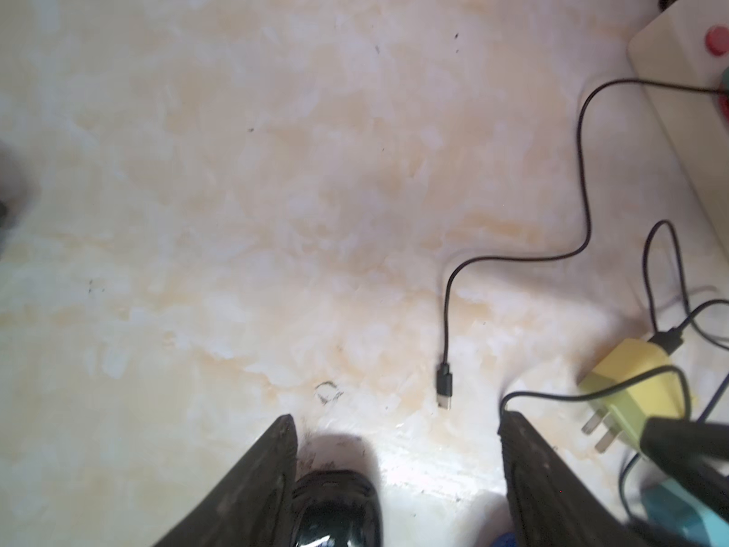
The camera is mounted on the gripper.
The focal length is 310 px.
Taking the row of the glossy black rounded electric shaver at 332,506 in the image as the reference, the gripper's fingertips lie above it.
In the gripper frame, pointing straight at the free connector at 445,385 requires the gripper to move down.
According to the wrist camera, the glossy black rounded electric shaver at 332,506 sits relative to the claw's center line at 7.2 centimeters down.
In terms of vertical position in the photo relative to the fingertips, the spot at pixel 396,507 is further down.
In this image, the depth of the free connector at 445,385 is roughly 17.9 centimeters.
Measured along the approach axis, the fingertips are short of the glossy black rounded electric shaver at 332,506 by 1.7 centimeters.
